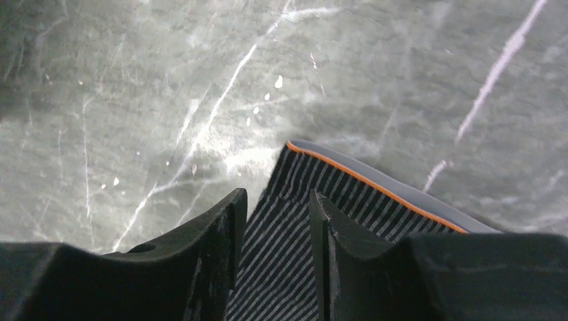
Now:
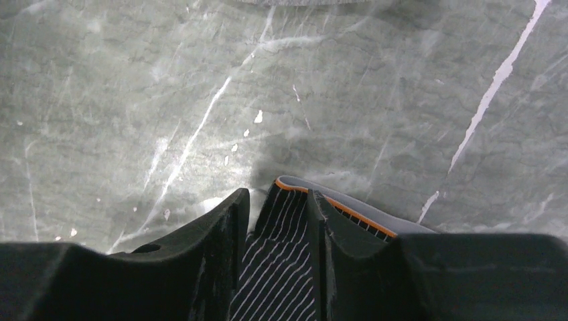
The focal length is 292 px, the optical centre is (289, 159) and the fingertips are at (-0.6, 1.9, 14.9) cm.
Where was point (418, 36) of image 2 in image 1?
[429, 8]
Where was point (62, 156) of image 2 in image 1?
[111, 112]
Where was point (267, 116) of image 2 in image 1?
[286, 81]
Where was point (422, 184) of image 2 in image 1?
[429, 153]
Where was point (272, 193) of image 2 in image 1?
[283, 154]
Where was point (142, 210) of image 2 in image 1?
[173, 164]
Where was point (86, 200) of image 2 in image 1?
[128, 153]
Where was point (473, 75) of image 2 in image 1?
[483, 46]
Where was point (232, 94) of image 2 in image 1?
[256, 60]
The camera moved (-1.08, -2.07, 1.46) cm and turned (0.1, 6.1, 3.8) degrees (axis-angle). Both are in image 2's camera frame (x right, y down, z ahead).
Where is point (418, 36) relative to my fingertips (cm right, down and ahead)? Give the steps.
Match in image 1: (429, 8)
Lens distortion: small
Without the rotation = (429, 8) rotated by (-0.1, -6.1, -3.8) degrees = (383, 7)
Parallax in x = 383 - 418 = -35 px
Pixels from centre = 383 - 289 = 94 px
Depth = (focal length * move right - pixels from centre * move ahead) / parallax = (292 * (-1.08) - 94 * 1.46) / (-35) = (-315.36 - 137.24) / (-35) = -452.6 / (-35) = 12.9 cm
Right of the camera = (x - centre x) * depth / focal length = (418 - 289) * 12.9 / 292 = 5.7 cm
Down from the camera = (y - centre y) * depth / focal length = (36 - 159) * 12.9 / 292 = -5.4 cm
Offset = (right, down, depth) - fingertips = (5.7, -5.4, 12.9) - (-0.6, 1.9, 14.9) = (6.3, -7.3, -2.0) cm
Between the fingers? no
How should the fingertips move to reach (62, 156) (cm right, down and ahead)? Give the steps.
Match in image 1: (111, 112)
Lens distortion: small
Without the rotation = (111, 112) rotated by (-0.1, -6.1, -3.8) degrees = (62, 123)
Parallax in y = 123 - 156 = -33 px
Pixels from centre = 123 - 159 = -36 px
Depth = (focal length * move down - pixels from centre * move ahead) / parallax = (292 * (-2.07) - (-36) * 1.46) / (-33) = (-604.44 - (-52.56)) / (-33) = -551.88 / (-33) = 16.7 cm
Right of the camera ≈ -13.2 cm
Down from the camera ≈ -0.2 cm
Offset = (right, down, depth) - fingertips = (-13.2, -0.2, 16.7) - (-0.6, 1.9, 14.9) = (-12.6, -2.1, 1.8) cm
Between the fingers? no
